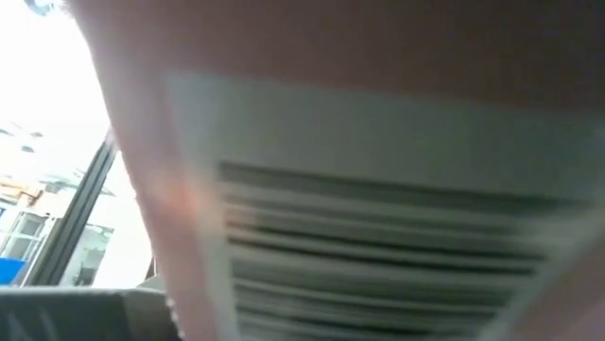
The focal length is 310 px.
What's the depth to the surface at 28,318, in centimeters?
About 3.5 centimeters

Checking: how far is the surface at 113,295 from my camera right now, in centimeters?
About 3.5 centimeters

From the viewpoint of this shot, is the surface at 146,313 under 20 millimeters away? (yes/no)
No

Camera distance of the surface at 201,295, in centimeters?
About 4.4 centimeters

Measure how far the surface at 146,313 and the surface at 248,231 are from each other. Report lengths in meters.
About 0.016 meters

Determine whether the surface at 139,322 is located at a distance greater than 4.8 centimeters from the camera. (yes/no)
No

